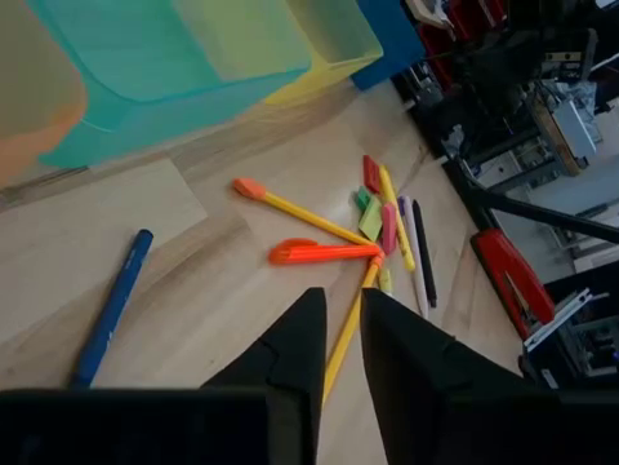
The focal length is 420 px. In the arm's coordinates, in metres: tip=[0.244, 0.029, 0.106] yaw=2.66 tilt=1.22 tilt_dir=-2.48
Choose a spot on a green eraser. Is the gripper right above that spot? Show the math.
Green eraser: pixel (372, 218)
Where the gripper would land: (115, 403)
Gap right in the image ≈ 0.188 m
Gap up in the image ≈ 0.216 m
Image right, in the arm's axes = (cos(yaw), sin(yaw)) = (cos(2.66), sin(2.66)) = (-0.886, 0.463)
Image up, in the arm's axes = (-sin(yaw), cos(yaw)) = (-0.463, -0.886)
Move = gap right × image right + gap up × image up = 0.188 × (-0.886, 0.463) + 0.216 × (-0.463, -0.886) = (-0.267, -0.104) m
Target = tip + move = (0.244, 0.029) + (-0.267, -0.104) = (-0.023, -0.075) m
Distance to move = √((-0.267)² + (-0.104)²) = 0.287 m
Lined up (within 0.02 m)? 0.287 ≥ 0.02, so no
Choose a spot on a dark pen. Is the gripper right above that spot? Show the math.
Dark pen: pixel (417, 208)
Where the gripper would land: (115, 403)
Gap right in the image ≈ 0.292 m
Gap up in the image ≈ 0.299 m
Image right, in the arm's axes = (cos(yaw), sin(yaw)) = (cos(2.66), sin(2.66)) = (-0.886, 0.463)
Image up, in the arm's axes = (-sin(yaw), cos(yaw)) = (-0.463, -0.886)
Move = gap right × image right + gap up × image up = 0.292 × (-0.886, 0.463) + 0.299 × (-0.463, -0.886) = (-0.397, -0.130) m
Target = tip + move = (0.244, 0.029) + (-0.397, -0.130) = (-0.153, -0.101) m
Distance to move = √((-0.397)² + (-0.130)²) = 0.418 m
Lined up (within 0.02 m)? 0.418 ≥ 0.02, so no
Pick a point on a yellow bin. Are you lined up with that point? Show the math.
Yellow bin: pixel (339, 36)
Where the gripper would land: (115, 403)
Gap right in the image ≈ 0.106 m
Gap up in the image ≈ 0.412 m
Image right, in the arm's axes = (cos(yaw), sin(yaw)) = (cos(2.66), sin(2.66)) = (-0.886, 0.463)
Image up, in the arm's axes = (-sin(yaw), cos(yaw)) = (-0.463, -0.886)
Move = gap right × image right + gap up × image up = 0.106 × (-0.886, 0.463) + 0.412 × (-0.463, -0.886) = (-0.285, -0.316) m
Target = tip + move = (0.244, 0.029) + (-0.285, -0.316) = (-0.041, -0.287) m
Distance to move = √((-0.285)² + (-0.316)²) = 0.426 m
Lined up (within 0.02 m)? 0.426 ≥ 0.02, so no
